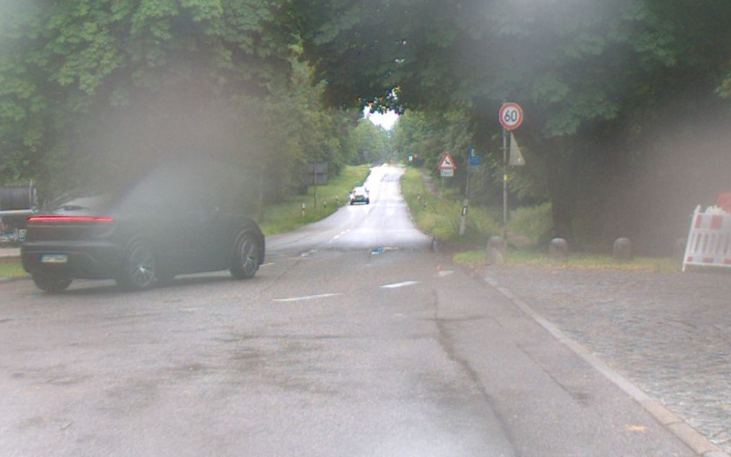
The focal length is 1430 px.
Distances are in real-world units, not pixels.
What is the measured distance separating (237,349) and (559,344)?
9.92ft

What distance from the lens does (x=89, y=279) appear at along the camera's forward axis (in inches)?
855

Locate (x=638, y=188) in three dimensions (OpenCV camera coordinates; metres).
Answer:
(10.77, -1.53, 56.07)

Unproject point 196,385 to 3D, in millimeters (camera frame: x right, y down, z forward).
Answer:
(-1310, 1162, 11190)

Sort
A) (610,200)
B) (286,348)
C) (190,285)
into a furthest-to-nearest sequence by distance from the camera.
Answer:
(610,200), (190,285), (286,348)

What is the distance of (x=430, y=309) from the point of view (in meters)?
18.0

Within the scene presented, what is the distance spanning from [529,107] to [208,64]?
9.75 meters

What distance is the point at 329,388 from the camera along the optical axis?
35.0 feet

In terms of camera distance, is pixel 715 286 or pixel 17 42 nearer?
pixel 715 286

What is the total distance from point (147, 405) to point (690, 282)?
13.4m

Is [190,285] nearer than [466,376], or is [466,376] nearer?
[466,376]

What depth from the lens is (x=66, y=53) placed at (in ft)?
116

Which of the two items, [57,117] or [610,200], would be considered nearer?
[57,117]

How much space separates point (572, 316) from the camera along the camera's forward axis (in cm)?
1687

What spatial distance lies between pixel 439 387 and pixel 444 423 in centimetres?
162

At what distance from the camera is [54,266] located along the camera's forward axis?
21.5 metres

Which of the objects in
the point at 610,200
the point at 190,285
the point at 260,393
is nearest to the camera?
the point at 260,393

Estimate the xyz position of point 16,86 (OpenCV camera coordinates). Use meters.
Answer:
(-8.71, -3.40, 36.10)

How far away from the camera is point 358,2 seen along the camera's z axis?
121ft

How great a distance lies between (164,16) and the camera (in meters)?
33.5

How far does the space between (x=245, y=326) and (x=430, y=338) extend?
2.40 metres

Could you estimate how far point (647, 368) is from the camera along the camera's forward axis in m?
11.8

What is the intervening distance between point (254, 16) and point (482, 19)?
5889 mm
